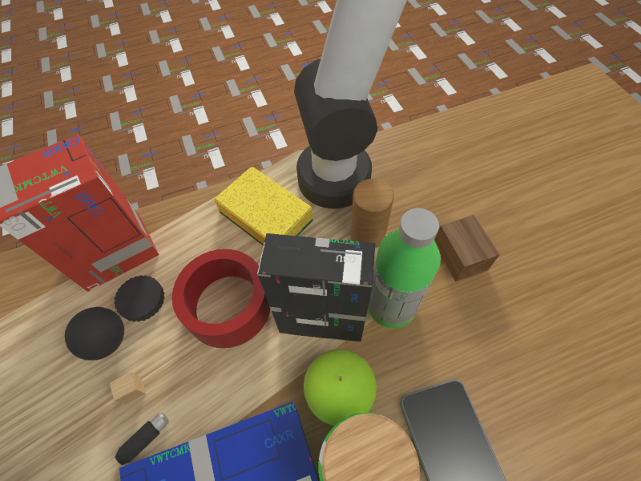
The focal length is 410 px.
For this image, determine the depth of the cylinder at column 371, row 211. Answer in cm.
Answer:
44.2
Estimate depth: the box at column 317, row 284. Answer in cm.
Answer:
33.3
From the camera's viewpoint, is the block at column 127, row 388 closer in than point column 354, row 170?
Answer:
Yes.
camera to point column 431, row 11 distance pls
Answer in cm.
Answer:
217.0
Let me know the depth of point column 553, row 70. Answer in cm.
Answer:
191.3
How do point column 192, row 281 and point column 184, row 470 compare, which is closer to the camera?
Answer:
point column 184, row 470
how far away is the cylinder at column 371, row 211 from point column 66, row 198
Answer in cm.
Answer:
30.0
